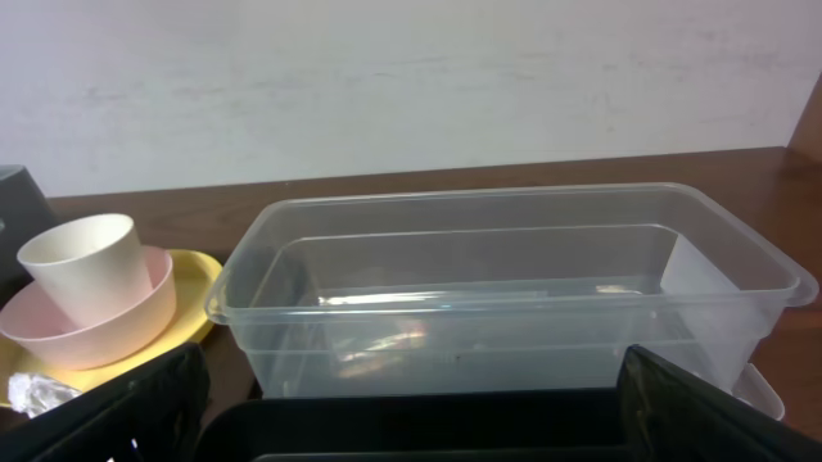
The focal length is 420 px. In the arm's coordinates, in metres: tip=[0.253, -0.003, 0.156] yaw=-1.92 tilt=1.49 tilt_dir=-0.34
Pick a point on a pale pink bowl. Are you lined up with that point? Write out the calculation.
Pale pink bowl: at (69, 347)
Where the gripper would land if lowered vertically: below the image
Offset right in the image ≈ -0.252 m
Offset up in the image ≈ 0.146 m
Image right, in the arm's axes = (cos(yaw), sin(yaw)) = (cos(-1.92), sin(-1.92)) = (-0.342, -0.940)
Image up, in the arm's axes = (-sin(yaw), cos(yaw)) = (0.940, -0.342)
Move = offset right · image right + offset up · image up = -0.252 · (-0.342, -0.940) + 0.146 · (0.940, -0.342) = (0.223, 0.187) m
New position = tip + move = (0.253, -0.003) + (0.223, 0.187) = (0.476, 0.184) m
Distance to move = √(0.223² + 0.187²) = 0.291 m
Lined up (within 0.02 m)? 0.291 ≥ 0.02, so no
